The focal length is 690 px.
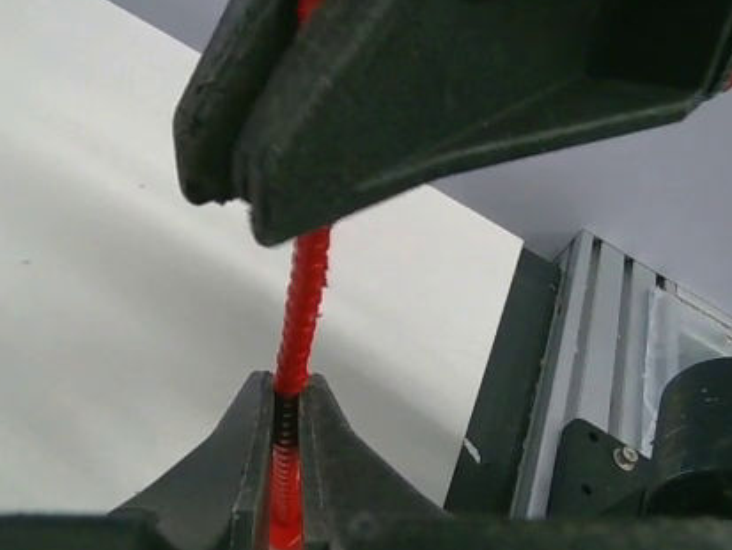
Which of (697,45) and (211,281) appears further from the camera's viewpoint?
(211,281)

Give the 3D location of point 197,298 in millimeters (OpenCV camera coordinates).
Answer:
(-93, 13, 371)

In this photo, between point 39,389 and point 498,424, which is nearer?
point 39,389

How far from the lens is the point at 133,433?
0.30 m

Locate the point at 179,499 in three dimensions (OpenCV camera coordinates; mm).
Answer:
(-22, 27, 80)

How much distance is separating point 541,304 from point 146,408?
0.32 meters

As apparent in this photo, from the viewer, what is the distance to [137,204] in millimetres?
401

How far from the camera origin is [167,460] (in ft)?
0.99

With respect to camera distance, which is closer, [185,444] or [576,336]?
[185,444]

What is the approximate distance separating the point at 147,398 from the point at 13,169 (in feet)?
0.55

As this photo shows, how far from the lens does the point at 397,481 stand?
90 mm

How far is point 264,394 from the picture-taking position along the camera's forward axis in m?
0.13

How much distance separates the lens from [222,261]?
39.8cm

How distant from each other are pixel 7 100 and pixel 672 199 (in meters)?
0.49

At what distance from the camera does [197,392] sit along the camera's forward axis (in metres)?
0.33

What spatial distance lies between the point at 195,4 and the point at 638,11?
549 mm

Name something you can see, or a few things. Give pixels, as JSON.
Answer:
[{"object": "ribbed red cable", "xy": [302, 293]}]

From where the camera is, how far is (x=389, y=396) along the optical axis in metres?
0.38
